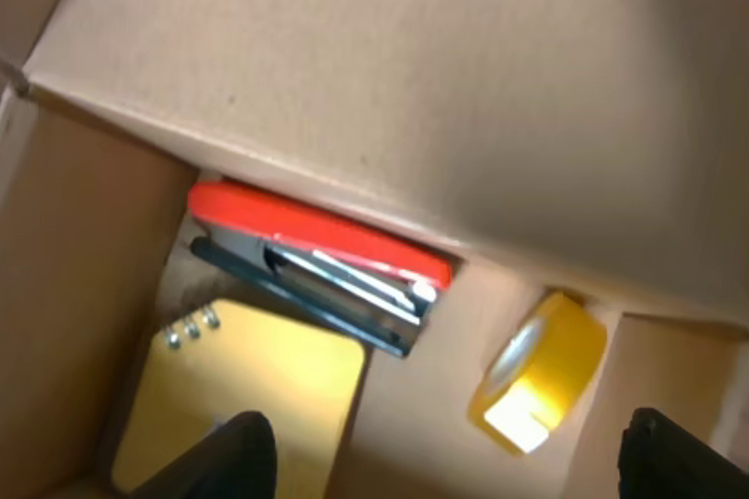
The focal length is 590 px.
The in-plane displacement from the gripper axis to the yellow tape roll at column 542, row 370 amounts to 3.2 centimetres right and 4.5 centimetres down.
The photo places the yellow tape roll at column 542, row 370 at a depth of 18.8 centimetres.
